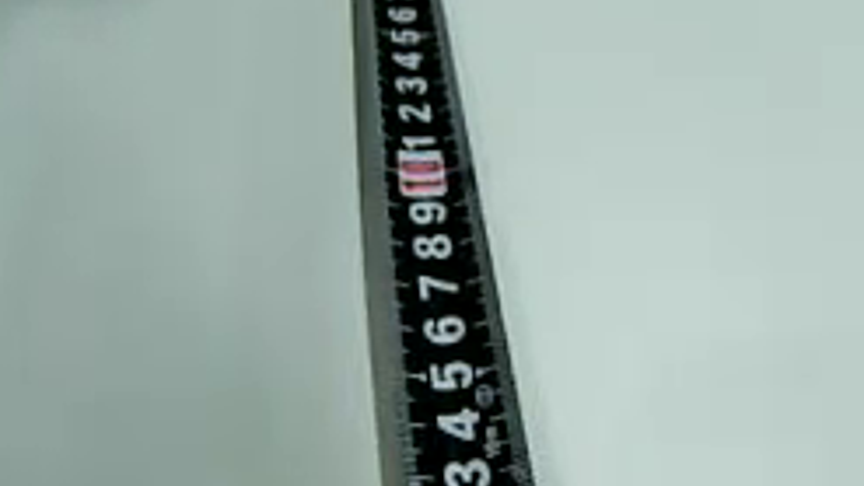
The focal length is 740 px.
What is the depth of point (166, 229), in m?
0.17
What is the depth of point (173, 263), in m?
0.17
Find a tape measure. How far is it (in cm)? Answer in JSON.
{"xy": [452, 424], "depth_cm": 14.0}
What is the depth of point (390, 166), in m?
0.18
